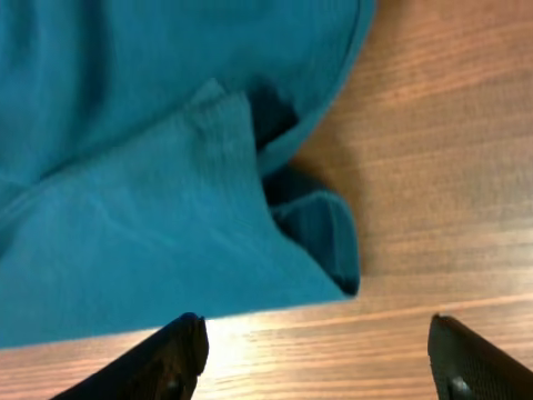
Relative to where the gripper currently aims, the cloth at (x=149, y=101) lies 9.5 centimeters to the left and 3.7 centimeters up.
Projected onto the approach axis, the distance from the fingertips to the cloth at (x=149, y=101) comes to 13.3 centimeters.
